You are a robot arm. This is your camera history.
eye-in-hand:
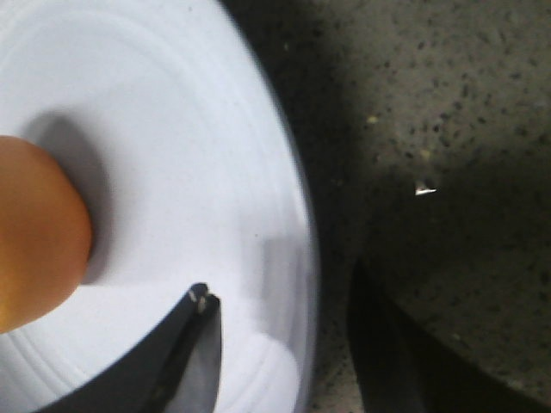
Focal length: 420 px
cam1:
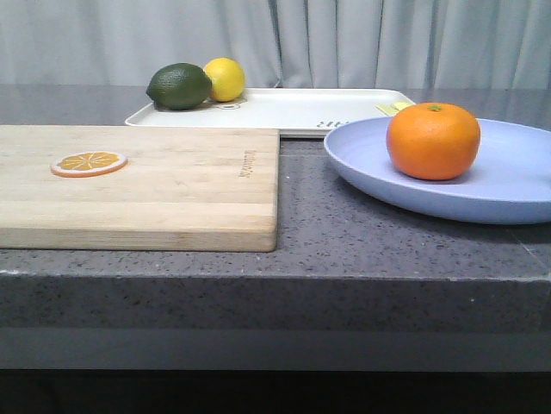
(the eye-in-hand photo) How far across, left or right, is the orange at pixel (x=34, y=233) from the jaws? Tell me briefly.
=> 3.3 inches to the left, more or less.
